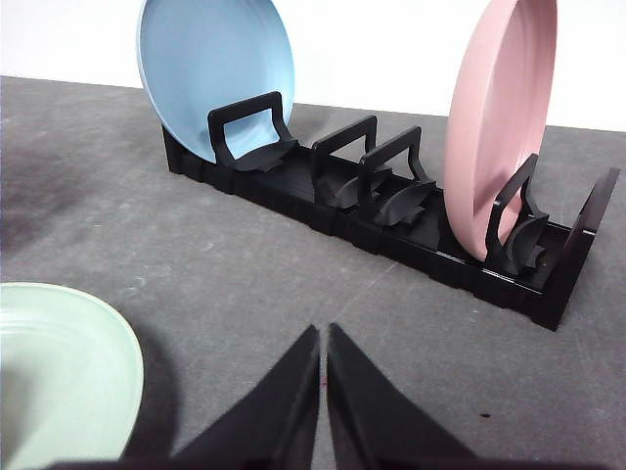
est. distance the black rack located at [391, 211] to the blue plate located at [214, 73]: 24 cm
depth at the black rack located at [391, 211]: 38 cm
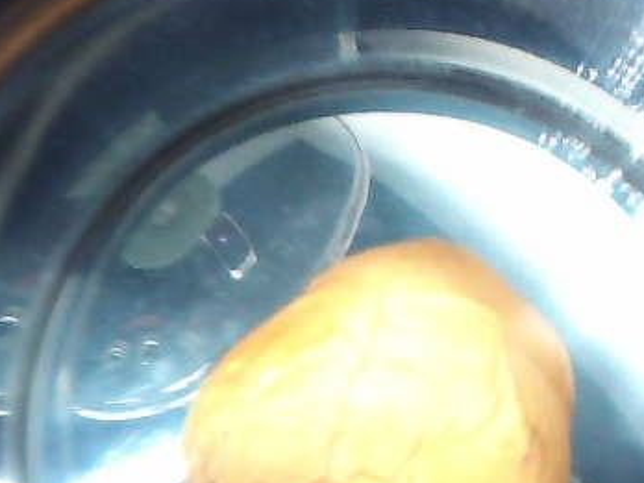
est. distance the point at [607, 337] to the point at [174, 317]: 8 cm
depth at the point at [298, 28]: 15 cm
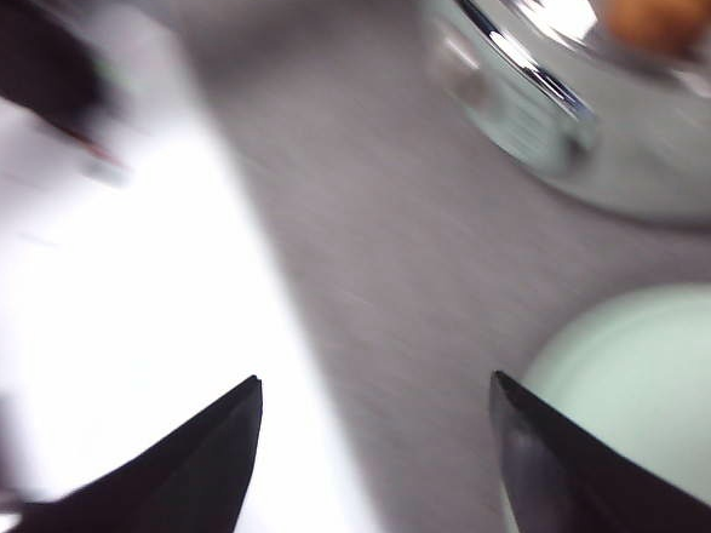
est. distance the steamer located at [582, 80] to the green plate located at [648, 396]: 17 cm
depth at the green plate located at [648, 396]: 28 cm
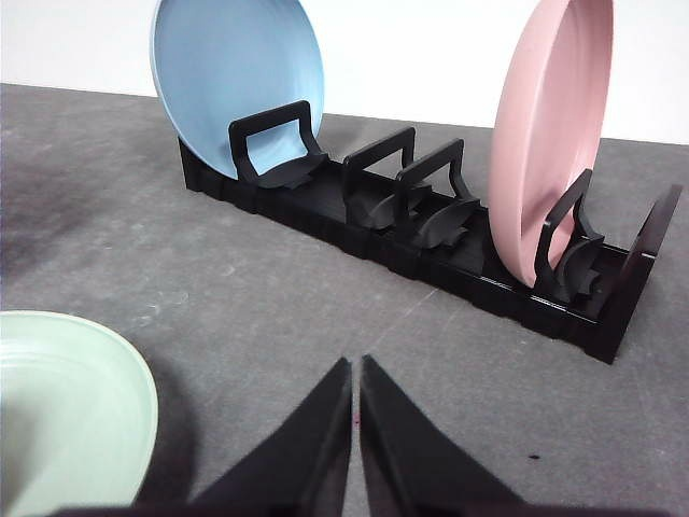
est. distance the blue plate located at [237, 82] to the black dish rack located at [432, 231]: 24 cm
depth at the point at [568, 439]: 25 cm
